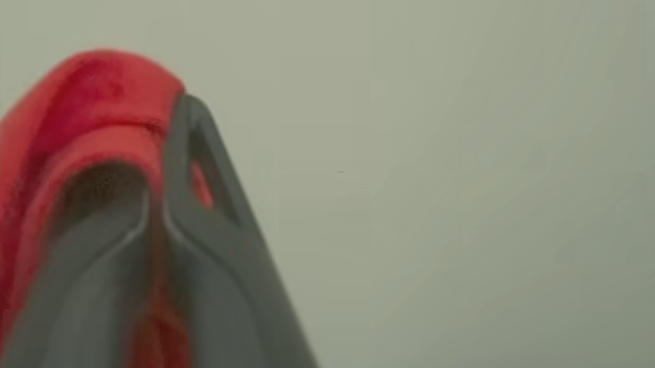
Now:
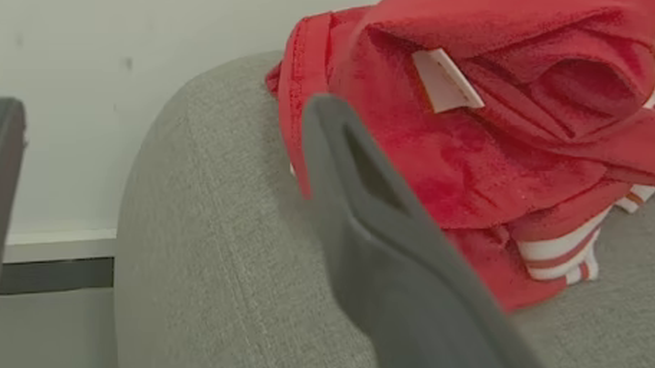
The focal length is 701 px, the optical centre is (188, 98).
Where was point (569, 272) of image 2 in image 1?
out of view
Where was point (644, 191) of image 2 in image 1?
out of view
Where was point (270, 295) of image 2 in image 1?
out of view
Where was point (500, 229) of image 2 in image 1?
out of view
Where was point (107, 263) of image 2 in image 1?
out of view
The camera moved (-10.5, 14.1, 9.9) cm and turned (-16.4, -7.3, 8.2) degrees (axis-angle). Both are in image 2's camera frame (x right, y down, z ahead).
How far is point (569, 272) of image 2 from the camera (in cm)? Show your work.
Match in image 1: out of view, so can't triangulate
Depth by eye ≈ 25.2 cm
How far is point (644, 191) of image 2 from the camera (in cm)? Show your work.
Match in image 1: out of view, so can't triangulate
Depth by eye ≈ 29.0 cm
